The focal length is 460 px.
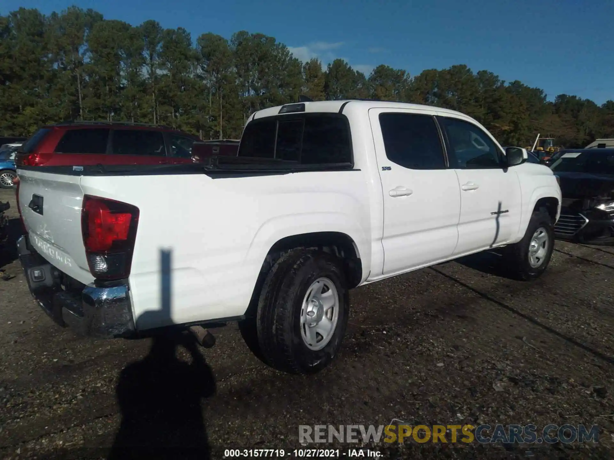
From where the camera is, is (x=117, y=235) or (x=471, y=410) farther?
(x=471, y=410)

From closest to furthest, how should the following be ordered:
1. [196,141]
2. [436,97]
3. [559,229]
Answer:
[559,229] < [196,141] < [436,97]

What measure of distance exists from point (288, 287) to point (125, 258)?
1.05 meters

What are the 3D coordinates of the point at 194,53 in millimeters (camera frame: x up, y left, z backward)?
(15776, 10036, -40969)

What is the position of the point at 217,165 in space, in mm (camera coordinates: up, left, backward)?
(386, 533, -2748)

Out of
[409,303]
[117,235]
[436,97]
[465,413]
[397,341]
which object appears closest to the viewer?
[117,235]

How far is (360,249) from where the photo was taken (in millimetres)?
3488

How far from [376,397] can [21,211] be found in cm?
303

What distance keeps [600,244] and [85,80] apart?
38.6 m

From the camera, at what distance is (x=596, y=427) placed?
8.95ft

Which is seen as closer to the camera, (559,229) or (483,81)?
(559,229)

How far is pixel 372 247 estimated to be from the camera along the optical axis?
3596mm

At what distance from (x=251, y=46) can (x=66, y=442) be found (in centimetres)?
4515

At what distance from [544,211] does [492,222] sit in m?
1.29

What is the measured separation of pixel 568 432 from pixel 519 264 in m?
2.92

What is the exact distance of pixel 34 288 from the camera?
320 cm

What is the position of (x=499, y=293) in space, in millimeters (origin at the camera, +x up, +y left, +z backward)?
(-710, -2137, -5105)

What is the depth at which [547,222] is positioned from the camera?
561 centimetres

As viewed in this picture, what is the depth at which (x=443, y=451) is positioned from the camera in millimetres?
2537

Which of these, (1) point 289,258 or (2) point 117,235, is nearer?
(2) point 117,235

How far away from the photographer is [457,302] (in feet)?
15.8

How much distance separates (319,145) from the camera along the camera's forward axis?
12.9ft

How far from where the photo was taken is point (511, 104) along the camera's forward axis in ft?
191
